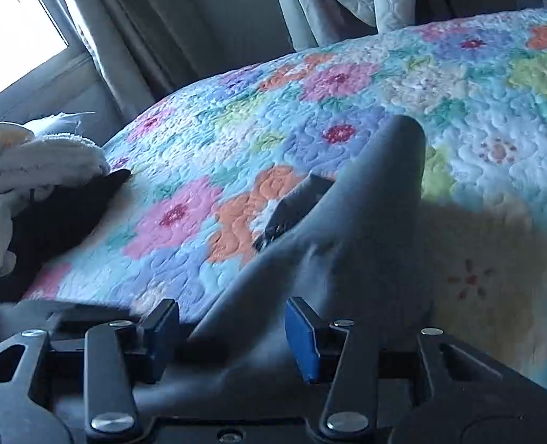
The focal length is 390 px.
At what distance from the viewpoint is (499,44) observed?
22.36 inches

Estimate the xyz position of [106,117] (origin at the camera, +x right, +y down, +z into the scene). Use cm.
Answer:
(-62.8, -40.3, 140.6)

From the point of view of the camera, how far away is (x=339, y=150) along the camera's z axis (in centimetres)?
51.4

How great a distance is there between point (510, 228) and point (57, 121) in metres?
1.083

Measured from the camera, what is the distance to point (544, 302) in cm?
23.1

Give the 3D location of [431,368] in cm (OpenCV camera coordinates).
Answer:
(3.3, 3.0, 7.5)

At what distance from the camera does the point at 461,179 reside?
37.2cm

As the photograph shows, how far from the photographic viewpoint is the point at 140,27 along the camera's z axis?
1.334m

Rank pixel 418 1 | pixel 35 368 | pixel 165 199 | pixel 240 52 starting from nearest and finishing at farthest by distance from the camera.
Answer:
pixel 35 368
pixel 165 199
pixel 418 1
pixel 240 52

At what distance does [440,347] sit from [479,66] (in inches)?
23.59

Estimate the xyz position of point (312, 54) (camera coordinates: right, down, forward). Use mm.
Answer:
(101, -404, 916)

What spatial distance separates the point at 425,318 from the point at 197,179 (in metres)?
0.457

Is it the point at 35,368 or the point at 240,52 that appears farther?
the point at 240,52

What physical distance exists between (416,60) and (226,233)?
0.465 metres

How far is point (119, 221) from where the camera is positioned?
64.9 cm

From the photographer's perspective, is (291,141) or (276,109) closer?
(291,141)

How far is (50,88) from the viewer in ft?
4.311

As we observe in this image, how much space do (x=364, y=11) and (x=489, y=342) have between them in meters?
1.061

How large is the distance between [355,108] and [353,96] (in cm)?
4.9

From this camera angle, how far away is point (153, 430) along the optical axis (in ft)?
0.184

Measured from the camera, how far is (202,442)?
0.055m

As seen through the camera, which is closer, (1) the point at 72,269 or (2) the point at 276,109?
(1) the point at 72,269

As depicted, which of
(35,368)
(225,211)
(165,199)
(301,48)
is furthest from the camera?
(301,48)
